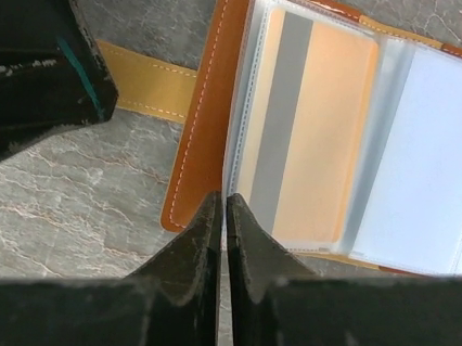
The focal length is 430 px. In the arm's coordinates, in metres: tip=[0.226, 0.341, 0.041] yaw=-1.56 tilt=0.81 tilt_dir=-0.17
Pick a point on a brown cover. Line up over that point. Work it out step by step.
Brown cover: at (199, 167)
Going straight down, the gripper lands at: (213, 192)
Error right in the picture ≈ -0.005 m
Error up in the picture ≈ 0.010 m
Picture right, in the arm's axes = (cos(yaw), sin(yaw)) = (cos(-1.56), sin(-1.56)) = (0.011, -1.000)
Picture up, in the arm's axes = (-sin(yaw), cos(yaw)) = (1.000, 0.011)
Move = error right · picture right + error up · picture up = -0.005 · (0.011, -1.000) + 0.010 · (1.000, 0.011) = (0.010, 0.005) m
Goal = tip + move = (0.226, 0.341) + (0.010, 0.005) = (0.236, 0.346) m
Length of the move = √(0.010² + 0.005²) = 0.011 m
Already lined up (within 0.02 m)? 0.011 < 0.02, so yes
